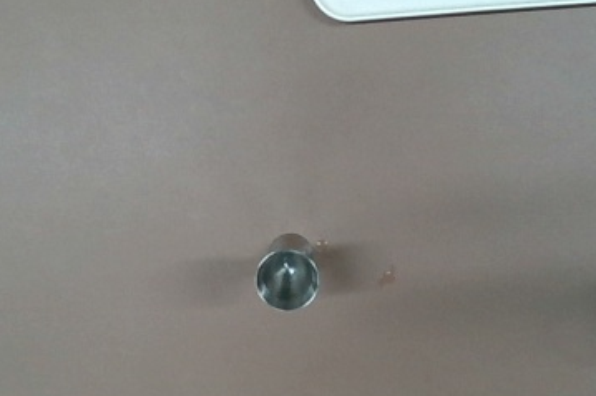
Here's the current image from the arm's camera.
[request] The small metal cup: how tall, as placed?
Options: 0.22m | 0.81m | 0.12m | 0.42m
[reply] 0.12m
